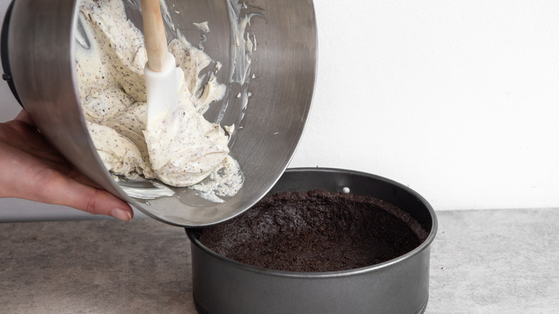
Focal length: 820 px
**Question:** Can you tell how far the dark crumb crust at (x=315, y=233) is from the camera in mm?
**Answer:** It's about 696 millimeters away.

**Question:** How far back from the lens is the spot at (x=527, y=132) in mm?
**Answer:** Somewhere near 764 millimeters.

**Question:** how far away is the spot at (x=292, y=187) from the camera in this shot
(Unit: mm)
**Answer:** I'd estimate 693 millimeters.

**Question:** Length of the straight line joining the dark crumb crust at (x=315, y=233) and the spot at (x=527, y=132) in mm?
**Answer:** That's roughly 230 millimeters.

